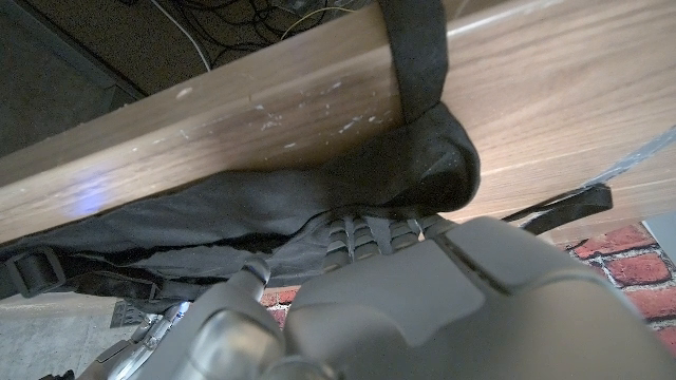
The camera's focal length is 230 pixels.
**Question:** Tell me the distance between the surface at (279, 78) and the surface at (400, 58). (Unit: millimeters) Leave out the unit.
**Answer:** 44

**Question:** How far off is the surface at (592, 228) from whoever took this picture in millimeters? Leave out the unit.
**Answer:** 349

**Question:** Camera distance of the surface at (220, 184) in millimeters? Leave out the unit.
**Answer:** 115

